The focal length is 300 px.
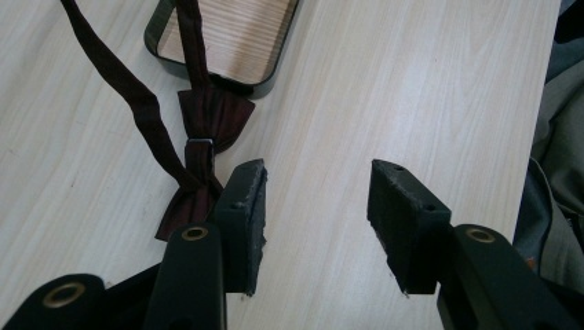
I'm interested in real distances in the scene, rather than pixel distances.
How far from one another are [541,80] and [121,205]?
372mm

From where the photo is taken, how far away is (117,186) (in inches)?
8.90

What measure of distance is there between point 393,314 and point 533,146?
0.255 metres

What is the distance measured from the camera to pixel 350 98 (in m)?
0.251

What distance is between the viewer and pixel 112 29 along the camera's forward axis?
24.5 cm

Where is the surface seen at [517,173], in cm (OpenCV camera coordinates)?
(19.2, 0.7, 25.2)

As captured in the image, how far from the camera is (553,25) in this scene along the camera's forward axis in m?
0.277

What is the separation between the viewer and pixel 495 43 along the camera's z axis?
0.270 m

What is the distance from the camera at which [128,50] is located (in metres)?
0.243

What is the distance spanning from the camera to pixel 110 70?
0.396ft

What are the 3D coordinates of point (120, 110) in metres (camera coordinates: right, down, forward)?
(-0.136, -0.043, 0.235)

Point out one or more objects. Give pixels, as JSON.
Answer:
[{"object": "dark maroon bow tie", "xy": [196, 186]}]

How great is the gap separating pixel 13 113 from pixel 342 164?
25.9cm

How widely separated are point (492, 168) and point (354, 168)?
0.119 m

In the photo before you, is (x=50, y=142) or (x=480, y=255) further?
(x=50, y=142)

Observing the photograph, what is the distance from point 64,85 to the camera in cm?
23.5

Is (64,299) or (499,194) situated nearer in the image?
(64,299)

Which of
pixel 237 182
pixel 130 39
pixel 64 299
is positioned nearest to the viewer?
pixel 64 299
